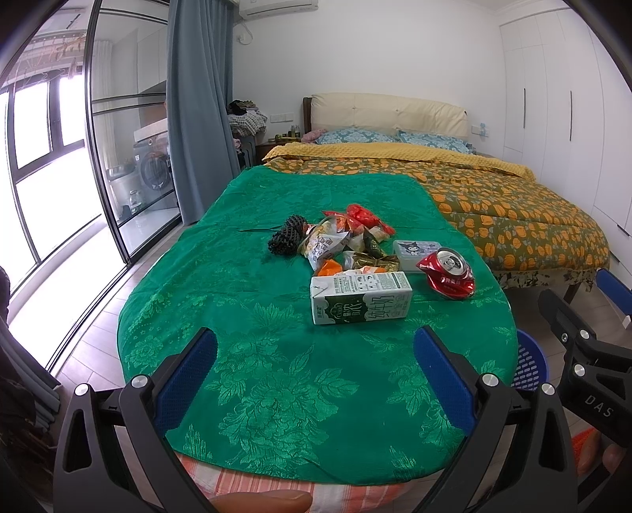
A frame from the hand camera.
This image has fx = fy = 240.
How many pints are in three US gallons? There are 24 US pints in three US gallons.
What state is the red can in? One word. Crushed
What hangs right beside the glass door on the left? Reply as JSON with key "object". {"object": "curtain"}
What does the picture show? A bedroom seen from between two gripper jaws, with a carton, a can and crumpled wrappers on a green cloth in front of a bed.
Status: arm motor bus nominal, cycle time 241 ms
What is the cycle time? The cycle time is 241 ms.
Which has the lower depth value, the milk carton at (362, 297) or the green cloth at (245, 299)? Of the milk carton at (362, 297) and the green cloth at (245, 299), the shallower in depth is the milk carton.
